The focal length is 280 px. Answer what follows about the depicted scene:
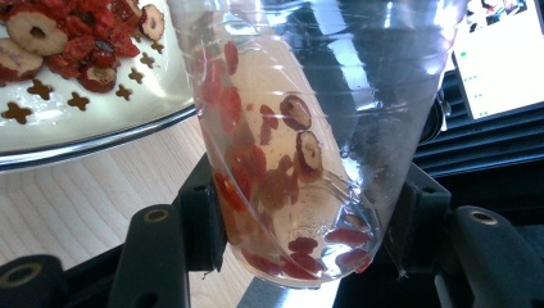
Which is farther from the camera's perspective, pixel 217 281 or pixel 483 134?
pixel 483 134

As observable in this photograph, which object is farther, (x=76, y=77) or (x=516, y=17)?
(x=516, y=17)

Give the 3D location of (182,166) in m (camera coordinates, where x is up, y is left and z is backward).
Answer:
(-0.012, 0.081, -0.255)

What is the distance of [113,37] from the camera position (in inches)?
4.41

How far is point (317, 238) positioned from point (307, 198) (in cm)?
1.3

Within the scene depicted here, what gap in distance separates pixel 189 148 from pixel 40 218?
12.4 cm

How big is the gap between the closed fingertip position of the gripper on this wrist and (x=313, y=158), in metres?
0.047

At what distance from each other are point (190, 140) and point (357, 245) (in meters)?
0.221

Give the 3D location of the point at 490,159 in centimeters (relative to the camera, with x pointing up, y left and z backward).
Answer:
(-3.8, -135.3, -170.7)

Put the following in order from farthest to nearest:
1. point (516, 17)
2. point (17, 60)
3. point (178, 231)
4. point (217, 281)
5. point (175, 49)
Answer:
point (516, 17)
point (217, 281)
point (175, 49)
point (17, 60)
point (178, 231)

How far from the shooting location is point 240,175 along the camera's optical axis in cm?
7.0

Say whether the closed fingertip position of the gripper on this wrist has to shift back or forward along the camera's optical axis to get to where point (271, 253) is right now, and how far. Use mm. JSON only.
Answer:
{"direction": "back", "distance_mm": 35}

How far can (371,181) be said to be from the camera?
7.0cm

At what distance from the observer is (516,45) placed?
151.1 centimetres

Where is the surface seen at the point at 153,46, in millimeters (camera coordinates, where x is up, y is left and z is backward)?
(52, 58, -136)

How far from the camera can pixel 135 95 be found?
0.395 feet

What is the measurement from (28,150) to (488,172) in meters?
2.153

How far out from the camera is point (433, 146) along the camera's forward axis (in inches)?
80.97

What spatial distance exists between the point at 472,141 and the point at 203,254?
2.218 metres

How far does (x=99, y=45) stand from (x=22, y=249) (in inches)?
5.25

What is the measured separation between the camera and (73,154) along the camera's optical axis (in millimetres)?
74

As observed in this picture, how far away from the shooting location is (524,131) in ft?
5.314

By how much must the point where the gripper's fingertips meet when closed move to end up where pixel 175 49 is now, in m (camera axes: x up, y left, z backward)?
(0.059, 0.057, -0.028)

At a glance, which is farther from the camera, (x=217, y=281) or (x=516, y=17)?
(x=516, y=17)

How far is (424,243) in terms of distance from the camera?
7.4 cm

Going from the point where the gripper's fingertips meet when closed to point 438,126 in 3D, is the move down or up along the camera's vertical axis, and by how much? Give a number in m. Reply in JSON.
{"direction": "up", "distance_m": 0.088}

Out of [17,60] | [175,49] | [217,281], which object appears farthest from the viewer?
[217,281]
